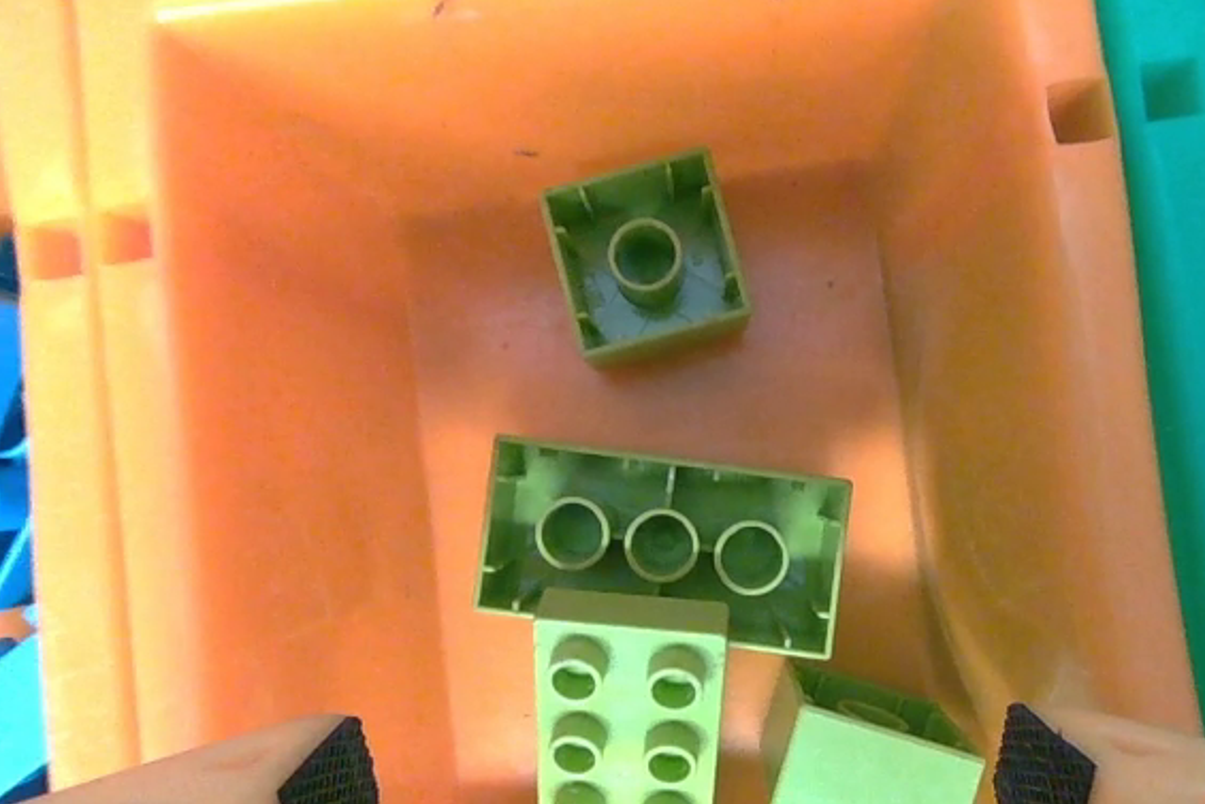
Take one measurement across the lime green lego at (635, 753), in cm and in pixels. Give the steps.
Actual span ≈ 2.9 cm
Opposite edges: (541, 746), (716, 759)
Span in pixels = √((716 - 541)² + (759 - 746)²) = 175 px
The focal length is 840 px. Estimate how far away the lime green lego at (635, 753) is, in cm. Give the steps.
Distance = focal length × actual span / span in pixels = 840 × 2.9 / 175 = 13.9 cm
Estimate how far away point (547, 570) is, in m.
0.151
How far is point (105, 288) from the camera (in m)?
0.097
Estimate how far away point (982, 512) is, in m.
0.128
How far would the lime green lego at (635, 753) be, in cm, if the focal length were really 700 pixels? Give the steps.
Distance = focal length × actual span / span in pixels = 700 × 2.9 / 175 = 11.6 cm
